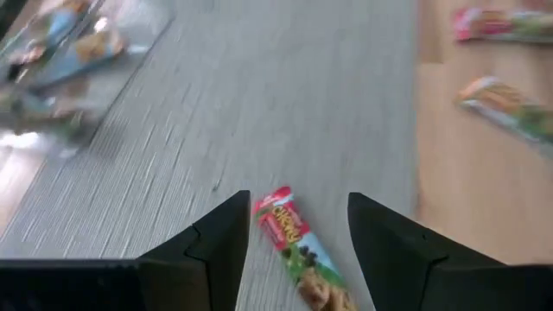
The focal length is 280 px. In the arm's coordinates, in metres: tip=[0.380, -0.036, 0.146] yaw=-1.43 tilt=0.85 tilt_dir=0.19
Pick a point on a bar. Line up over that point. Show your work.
Bar: at (297, 246)
Where the gripper would land: (301, 259)
Offset right in the picture ~ -0.002 m
Offset up in the picture ~ 0.009 m
Picture right, in the arm's axes = (cos(yaw), sin(yaw)) = (cos(-1.43), sin(-1.43)) = (0.140, -0.990)
Picture up, in the arm's axes = (-sin(yaw), cos(yaw)) = (0.990, 0.140)
Move = offset right * picture right + offset up * picture up = -0.002 * (0.140, -0.990) + 0.009 * (0.990, 0.140) = (0.009, 0.003) m
Goal = tip + move = (0.380, -0.036) + (0.009, 0.003) = (0.389, -0.033) m
Length of the move = sqrt(0.009**2 + 0.003**2) = 0.009 m
Already lined up (within 0.02 m)? 0.009 < 0.02, so yes
